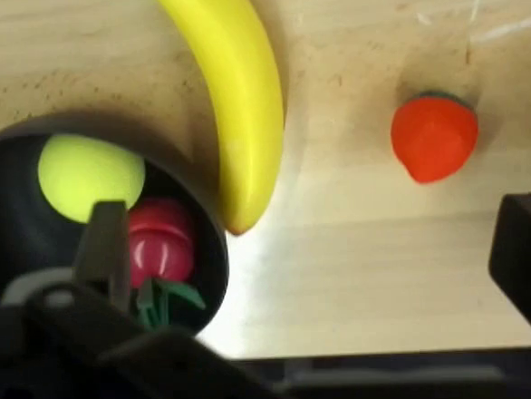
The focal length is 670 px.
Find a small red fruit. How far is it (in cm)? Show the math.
Position in the image: (434, 137)
Edge pixels: (399, 160), (471, 107)
Size in pixels = sqrt((471 - 399)**2 + (160 - 107)**2) = 89 px
Actual size ~ 4.4 cm
Distance = focal length * actual size / size in pixels = 670 * 4.4 / 89 = 33.1 cm
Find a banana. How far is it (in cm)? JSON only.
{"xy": [245, 92], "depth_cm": 33.3}
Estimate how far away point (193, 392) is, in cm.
8.1
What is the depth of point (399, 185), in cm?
38.9
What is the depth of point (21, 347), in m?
0.102
